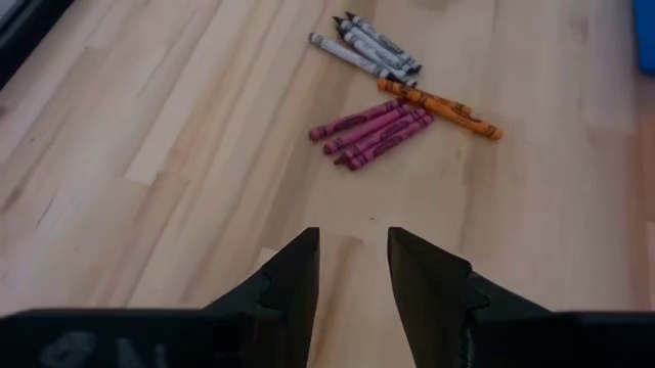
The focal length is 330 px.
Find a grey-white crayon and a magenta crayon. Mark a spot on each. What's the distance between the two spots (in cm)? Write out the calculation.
Grey-white crayon: at (325, 44), depth ≈ 29.5 cm
Magenta crayon: at (353, 121), depth ≈ 26.9 cm
Difference in the image plane ≈ 7.7 cm
Depth difference = 29.5 - 26.9 = 2.6 cm
Distance = √(difference in the image plane² + depth difference²) = √(7.7² + 2.6²) = 8.1 cm
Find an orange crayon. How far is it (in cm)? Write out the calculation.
Location: (442, 106)
Edges: (379, 79), (503, 133)
Span in pixels = √((503 - 379)² + (133 - 79)²) = 135 px
Actual span ≈ 11.1 cm
Depth = focal length × actual span / span in pixels = 330 × 11.1 / 135 = 27.1 cm
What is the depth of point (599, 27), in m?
0.327
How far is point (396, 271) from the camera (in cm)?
10.0
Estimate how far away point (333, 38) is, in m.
0.307
